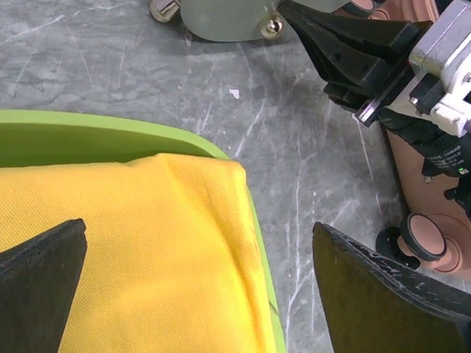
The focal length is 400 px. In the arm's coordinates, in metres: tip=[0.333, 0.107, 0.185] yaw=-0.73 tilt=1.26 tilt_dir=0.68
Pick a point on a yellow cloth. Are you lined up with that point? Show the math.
Yellow cloth: at (169, 334)
Spot straight below the gripper: (127, 260)
Gap right in the picture ≈ 0.028 m
Gap up in the picture ≈ -0.040 m
Picture right, in the arm's axes = (cos(yaw), sin(yaw)) = (cos(-0.73), sin(-0.73)) = (0.745, -0.667)
Picture up, in the arm's axes = (-sin(yaw), cos(yaw)) = (0.667, 0.745)
Move = gap right · picture right + gap up · picture up = 0.028 · (0.745, -0.667) + (-0.040) · (0.667, 0.745) = (-0.006, -0.048) m
Goal = tip + move = (0.333, 0.107) + (-0.006, -0.048) = (0.327, 0.059) m
Length of the move = √((-0.006)² + (-0.048)²) = 0.048 m
Lined up (within 0.02 m)? 0.048 ≥ 0.02, so no
